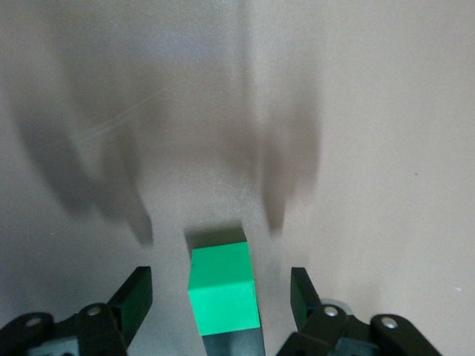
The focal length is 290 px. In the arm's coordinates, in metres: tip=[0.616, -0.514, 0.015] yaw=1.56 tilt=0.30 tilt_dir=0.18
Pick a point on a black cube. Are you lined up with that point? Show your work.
Black cube: at (234, 345)
Spot straight below the gripper: (221, 289)
Gap right in the image ≈ 0.005 m
Gap up in the image ≈ -0.021 m
Image right, in the arm's axes = (cos(yaw), sin(yaw)) = (cos(1.56), sin(1.56)) = (0.011, 1.000)
Image up, in the arm's axes = (-sin(yaw), cos(yaw)) = (-1.000, 0.011)
Move = gap right · image right + gap up · image up = 0.005 · (0.011, 1.000) + (-0.021) · (-1.000, 0.011) = (0.021, 0.005) m
Goal = tip + move = (0.616, -0.514) + (0.021, 0.005) = (0.637, -0.509) m
Distance to move = √(0.021² + 0.005²) = 0.022 m
Lined up (within 0.02 m)? 0.022 ≥ 0.02, so no
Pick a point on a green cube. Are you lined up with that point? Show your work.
Green cube: at (222, 288)
Spot straight below the gripper: (221, 289)
Gap right in the image ≈ 0.001 m
Gap up in the image ≈ 0.018 m
Image right, in the arm's axes = (cos(yaw), sin(yaw)) = (cos(1.56), sin(1.56)) = (0.011, 1.000)
Image up, in the arm's axes = (-sin(yaw), cos(yaw)) = (-1.000, 0.011)
Move = gap right · image right + gap up · image up = 0.001 · (0.011, 1.000) + 0.018 · (-1.000, 0.011) = (-0.018, 0.001) m
Goal = tip + move = (0.616, -0.514) + (-0.018, 0.001) = (0.598, -0.513) m
Distance to move = √((-0.018)² + 0.001²) = 0.018 m
Lined up (within 0.02 m)? 0.018 < 0.02, so yes
